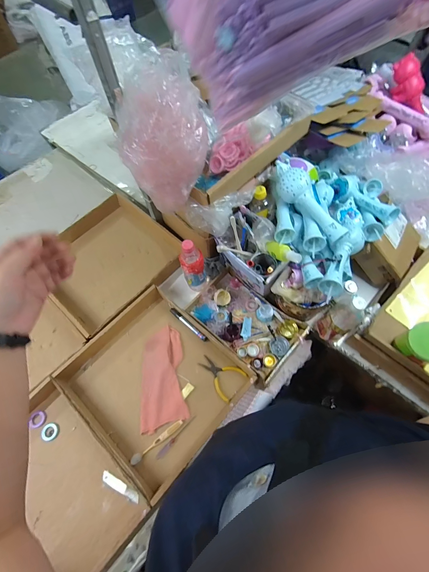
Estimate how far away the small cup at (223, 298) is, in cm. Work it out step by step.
Endpoints: (222, 288), (222, 306)
Actual size ≈ 5.3 cm
Size in the image = 306 - 288 = 18 px
Focal length ≈ 270 px
Distance = focal length * actual size / size in the image = 270 * 5.3 / 18 = 79.5 cm
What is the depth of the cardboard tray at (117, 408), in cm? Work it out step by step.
Endpoints: (108, 450), (220, 344)
Actual size ≈ 40.0 cm
Size in the image = sqrt((220 - 108)^2 + (450 - 344)^2) = 154 px
Distance = focal length * actual size / size in the image = 270 * 40.0 / 154 = 70.1 cm
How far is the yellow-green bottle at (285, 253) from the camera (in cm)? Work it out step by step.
Endpoints: (265, 246), (301, 260)
Actual size ≈ 9.2 cm
Size in the image = sqrt((301 - 265)^2 + (260 - 246)^2) = 39 px
Distance = focal length * actual size / size in the image = 270 * 9.2 / 39 = 63.7 cm
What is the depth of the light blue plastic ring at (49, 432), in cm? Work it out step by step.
Endpoints: (50, 422), (50, 442)
Actual size ≈ 4.6 cm
Size in the image = 442 - 422 = 20 px
Distance = focal length * actual size / size in the image = 270 * 4.6 / 20 = 62.1 cm
